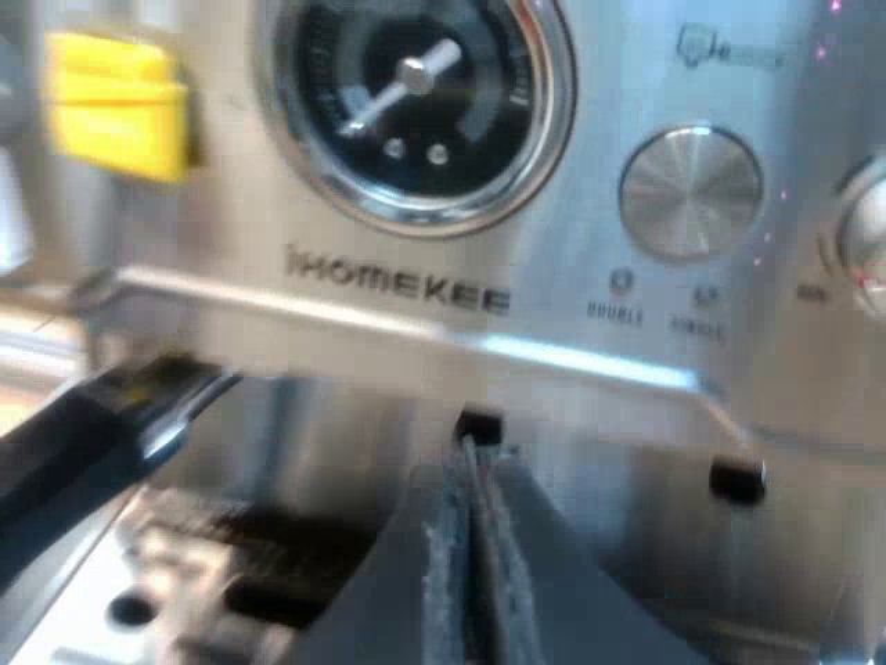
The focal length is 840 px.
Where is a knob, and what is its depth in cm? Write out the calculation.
Position in the image: (690, 191)
Endpoints: (619, 195), (762, 195)
Size in the image = 762 - 619 = 143 px
True size: about 2.2 cm
Distance from the camera = focal length * true size / size in the image = 840 * 2.2 / 143 = 12.9 cm
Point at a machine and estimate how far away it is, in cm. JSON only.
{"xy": [416, 298], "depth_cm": 15.4}
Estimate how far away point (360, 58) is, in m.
0.134
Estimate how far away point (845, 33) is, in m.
0.119
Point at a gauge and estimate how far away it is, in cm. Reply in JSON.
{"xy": [416, 83], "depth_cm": 13.3}
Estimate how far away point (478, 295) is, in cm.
15.2
